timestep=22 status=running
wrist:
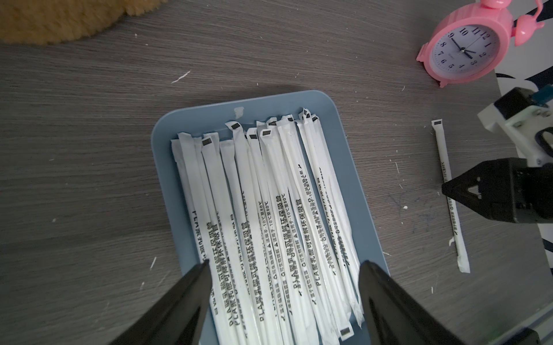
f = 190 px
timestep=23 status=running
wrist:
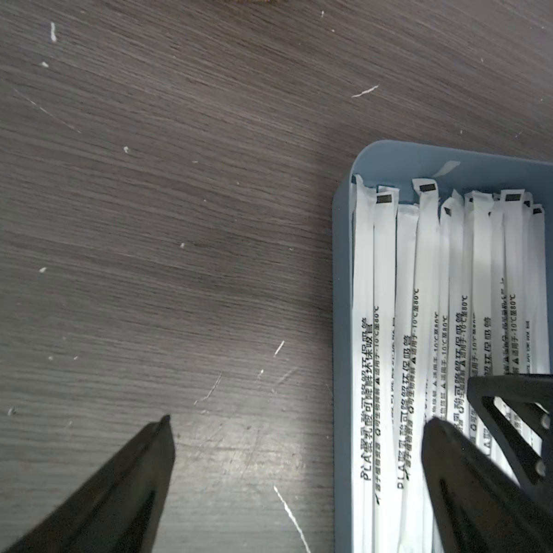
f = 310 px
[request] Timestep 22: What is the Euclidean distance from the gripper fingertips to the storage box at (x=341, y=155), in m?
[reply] 0.168m
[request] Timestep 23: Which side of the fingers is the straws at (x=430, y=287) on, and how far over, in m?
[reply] 0.095m right
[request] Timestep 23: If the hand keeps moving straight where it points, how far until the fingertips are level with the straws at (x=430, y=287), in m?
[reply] 0.118m
